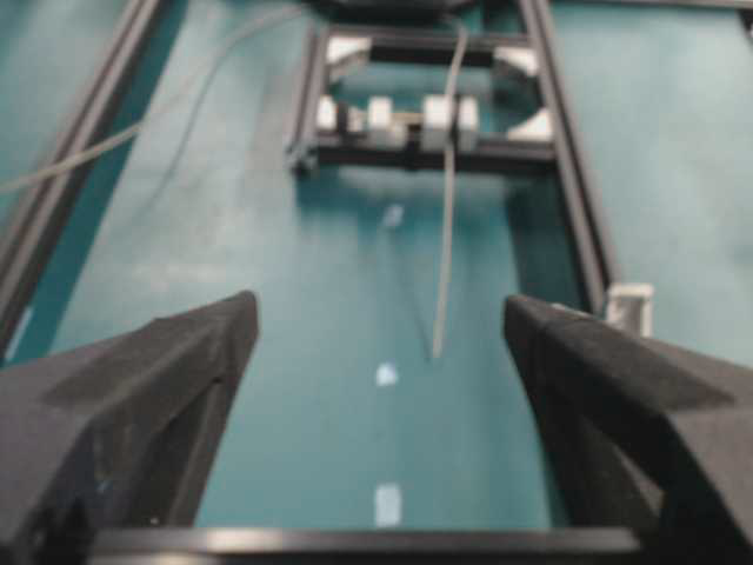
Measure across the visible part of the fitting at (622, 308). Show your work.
True size ≈ 2.3 cm
Edge pixels: (604, 308), (652, 309)
Size in pixels = √((652 − 604)² + (309 − 308)²) = 48 px
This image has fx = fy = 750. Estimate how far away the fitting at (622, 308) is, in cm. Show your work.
Depth = focal length × true size / size in pixels = 750 × 2.3 / 48 = 35.9 cm
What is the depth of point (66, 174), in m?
0.435
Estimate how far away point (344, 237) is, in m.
0.450
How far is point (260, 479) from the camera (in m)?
0.336
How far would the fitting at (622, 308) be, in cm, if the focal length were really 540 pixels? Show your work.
Depth = focal length × true size / size in pixels = 540 × 2.3 / 48 = 25.9 cm
